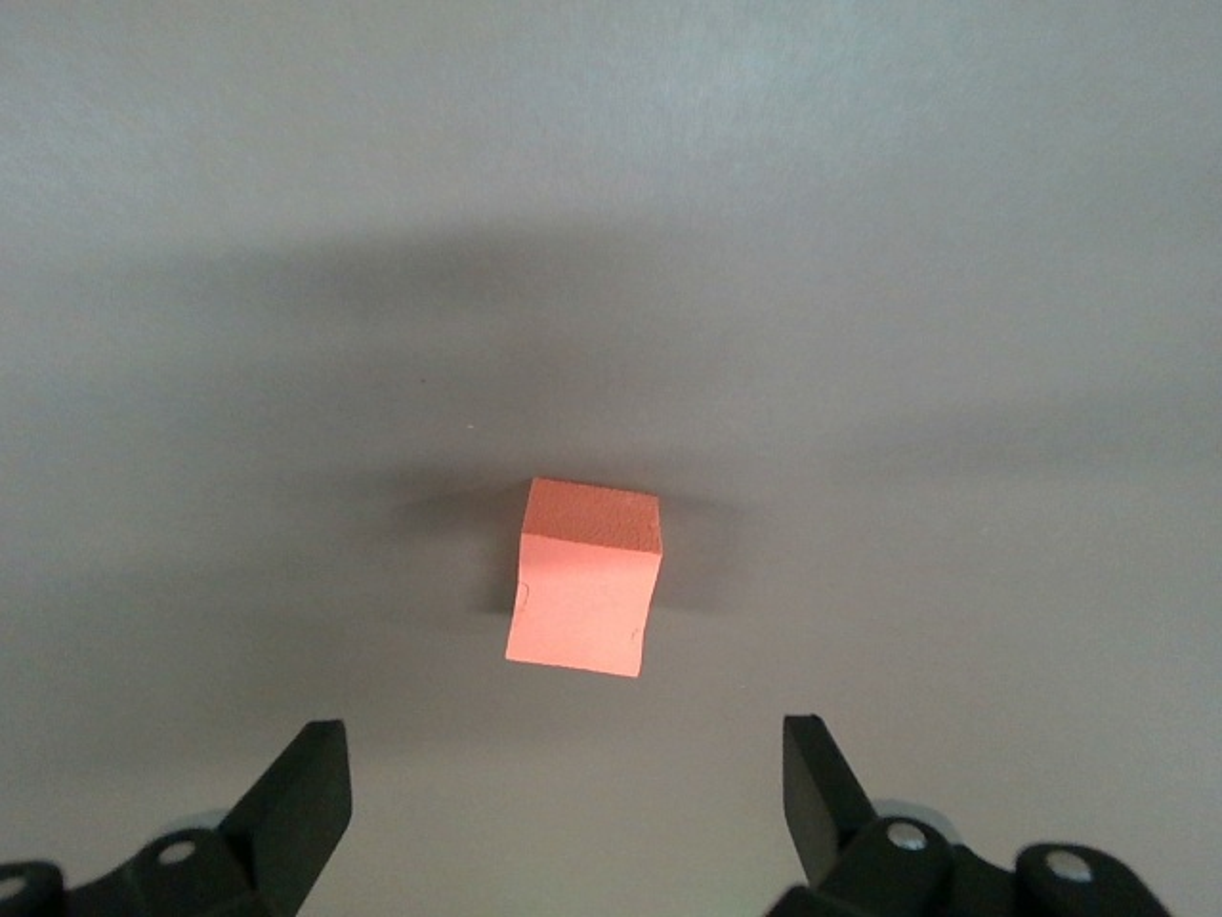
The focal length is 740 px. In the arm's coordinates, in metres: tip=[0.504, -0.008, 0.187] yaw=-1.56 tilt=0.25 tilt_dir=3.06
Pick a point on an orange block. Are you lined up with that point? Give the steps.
Orange block: at (592, 539)
Where the gripper would land: (596, 440)
Gap right in the image ~ 0.000 m
Gap up in the image ~ -0.024 m
Image right, in the arm's axes = (cos(yaw), sin(yaw)) = (cos(-1.56), sin(-1.56)) = (0.011, -1.000)
Image up, in the arm's axes = (-sin(yaw), cos(yaw)) = (1.000, 0.011)
Move = gap right * image right + gap up * image up = 0.000 * (0.011, -1.000) + (-0.024) * (1.000, 0.011) = (-0.024, 0.000) m
Target = tip + move = (0.504, -0.008) + (-0.024, 0.000) = (0.480, -0.008) m
Distance to move = sqrt((-0.024)**2 + 0.000**2) = 0.024 m
Lined up (within 0.02 m)? 0.024 >= 0.02, so no
